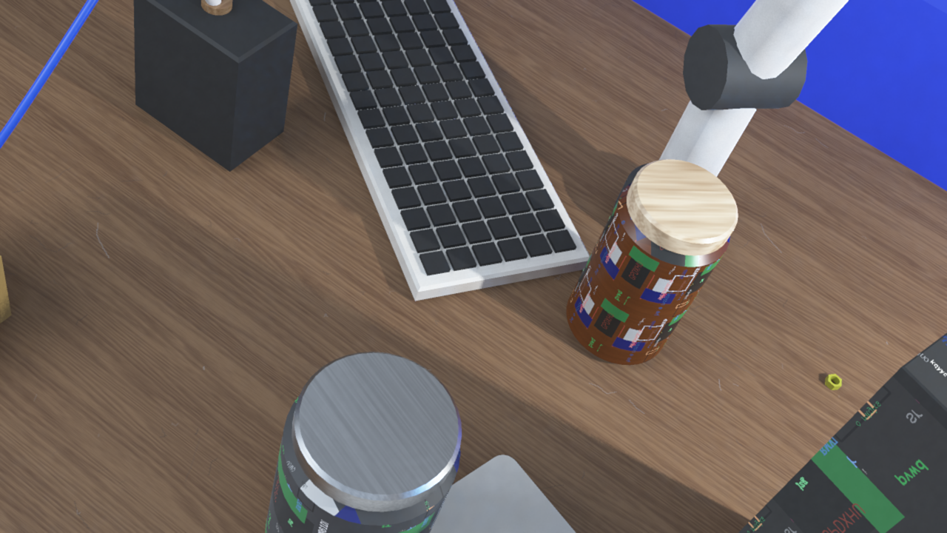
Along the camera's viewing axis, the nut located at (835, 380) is 0.75 metres out.
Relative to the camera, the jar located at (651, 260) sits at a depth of 0.63 metres.
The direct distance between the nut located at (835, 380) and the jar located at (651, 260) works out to 0.20 metres.
